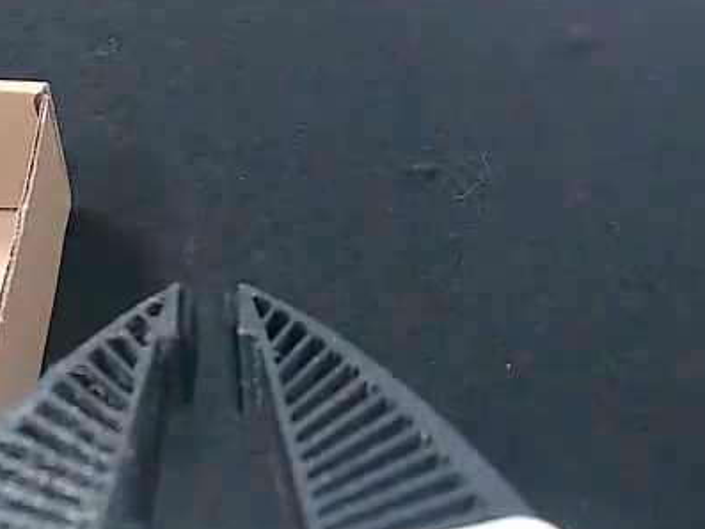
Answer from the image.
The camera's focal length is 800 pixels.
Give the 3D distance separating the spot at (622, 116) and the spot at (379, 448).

259 mm

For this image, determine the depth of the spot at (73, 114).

299 mm

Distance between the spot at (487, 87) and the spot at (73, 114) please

165 mm

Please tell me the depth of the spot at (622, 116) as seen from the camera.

324 mm

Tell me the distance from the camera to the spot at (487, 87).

329 mm

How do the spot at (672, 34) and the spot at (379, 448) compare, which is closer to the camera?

The spot at (379, 448)

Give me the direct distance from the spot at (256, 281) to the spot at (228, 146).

63 mm

